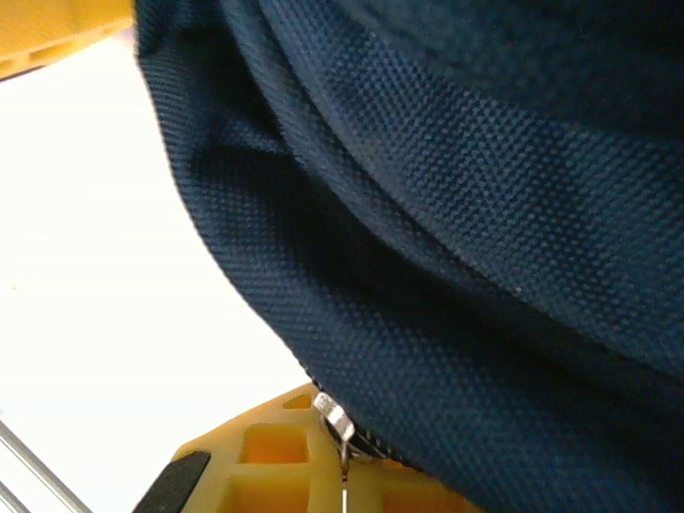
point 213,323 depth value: 0.143 metres.
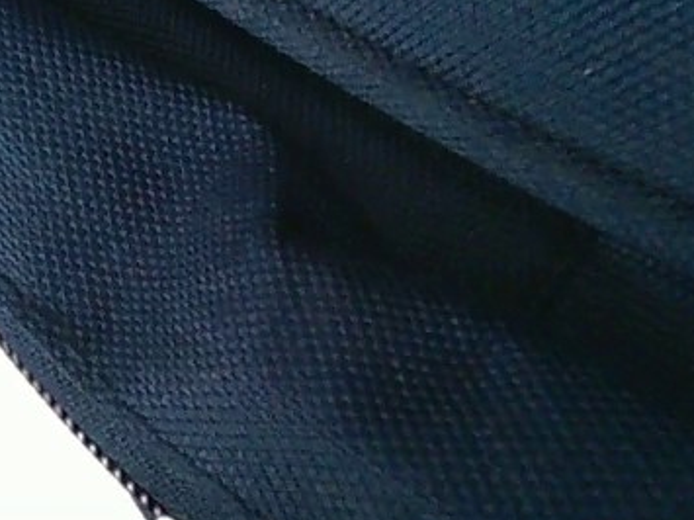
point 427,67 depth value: 0.065 metres.
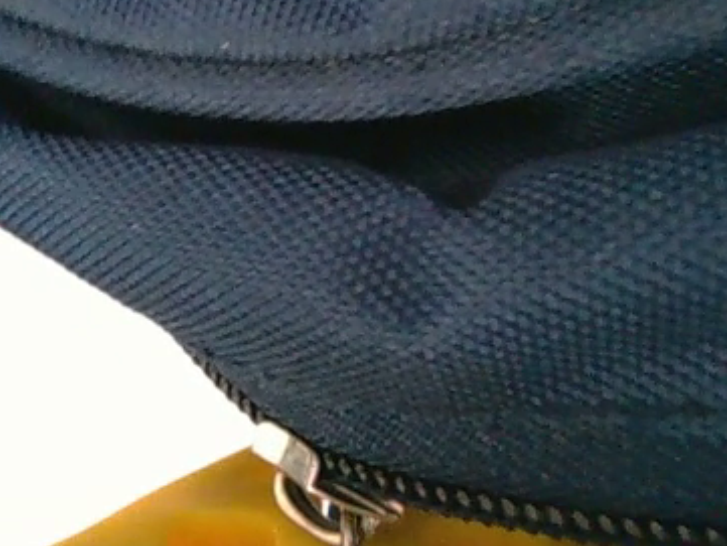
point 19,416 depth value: 0.164 metres.
